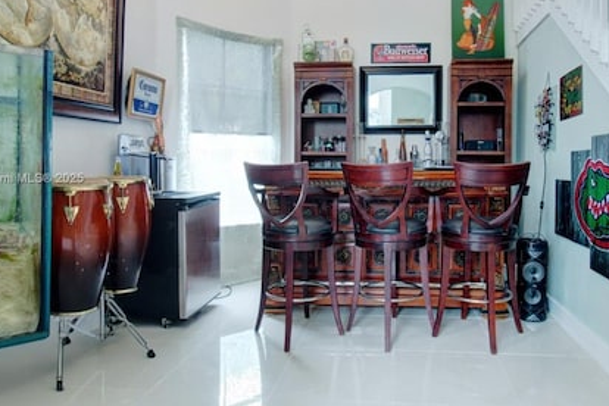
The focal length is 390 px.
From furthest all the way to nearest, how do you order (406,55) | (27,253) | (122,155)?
(406,55)
(122,155)
(27,253)

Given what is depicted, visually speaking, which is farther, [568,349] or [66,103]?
[66,103]

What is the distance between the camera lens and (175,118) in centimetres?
349

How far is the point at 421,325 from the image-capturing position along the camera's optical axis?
8.39ft

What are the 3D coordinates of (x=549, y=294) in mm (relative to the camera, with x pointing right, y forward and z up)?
(1810, 2624, -678)

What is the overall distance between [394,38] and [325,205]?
203 cm

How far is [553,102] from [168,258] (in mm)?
2842

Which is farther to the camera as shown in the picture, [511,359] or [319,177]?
[319,177]

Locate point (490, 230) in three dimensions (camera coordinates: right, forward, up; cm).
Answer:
(109, 210, -16)

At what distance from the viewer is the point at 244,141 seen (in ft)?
12.4

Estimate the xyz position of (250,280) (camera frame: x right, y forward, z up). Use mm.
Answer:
(-461, 3816, -714)

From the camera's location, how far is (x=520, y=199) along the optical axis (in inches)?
81.7

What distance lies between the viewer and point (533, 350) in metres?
2.12

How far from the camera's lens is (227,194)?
3.77 meters

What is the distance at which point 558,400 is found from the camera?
1.65 m

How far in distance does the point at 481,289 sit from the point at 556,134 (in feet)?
3.98

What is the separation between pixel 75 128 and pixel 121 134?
1.15ft

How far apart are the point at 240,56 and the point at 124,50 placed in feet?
3.28

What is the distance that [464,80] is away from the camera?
328 cm

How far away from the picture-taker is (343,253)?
111 inches

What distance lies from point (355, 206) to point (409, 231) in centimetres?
36

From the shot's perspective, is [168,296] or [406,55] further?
[406,55]

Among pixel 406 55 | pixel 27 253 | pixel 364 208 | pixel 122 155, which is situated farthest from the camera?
pixel 406 55
